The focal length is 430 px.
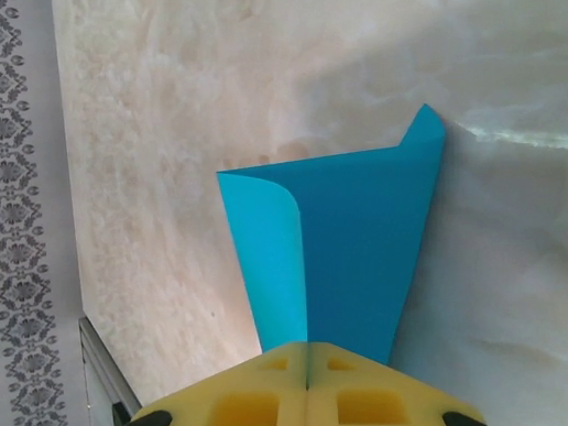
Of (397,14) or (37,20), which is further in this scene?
(37,20)

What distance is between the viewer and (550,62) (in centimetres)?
9.8

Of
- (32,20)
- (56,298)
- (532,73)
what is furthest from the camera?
(56,298)

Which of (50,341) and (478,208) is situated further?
(50,341)

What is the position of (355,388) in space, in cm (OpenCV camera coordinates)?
(1.2, 2.8, 7.0)

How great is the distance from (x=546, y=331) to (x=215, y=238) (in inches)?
7.31

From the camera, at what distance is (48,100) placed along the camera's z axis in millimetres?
604

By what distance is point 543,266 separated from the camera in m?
0.107

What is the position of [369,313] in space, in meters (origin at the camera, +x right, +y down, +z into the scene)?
(0.026, 0.030, 0.131)

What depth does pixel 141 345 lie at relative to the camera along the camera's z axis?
42.2 cm

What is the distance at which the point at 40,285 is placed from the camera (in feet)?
2.136

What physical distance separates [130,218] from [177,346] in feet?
0.409

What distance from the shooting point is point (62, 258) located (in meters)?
0.654

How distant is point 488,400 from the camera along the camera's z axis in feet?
0.410

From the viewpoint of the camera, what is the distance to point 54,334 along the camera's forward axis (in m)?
0.680

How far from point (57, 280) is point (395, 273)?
0.651 metres

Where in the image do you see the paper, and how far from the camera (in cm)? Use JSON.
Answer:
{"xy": [362, 240], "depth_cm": 11.8}

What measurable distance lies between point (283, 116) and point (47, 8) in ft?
1.820
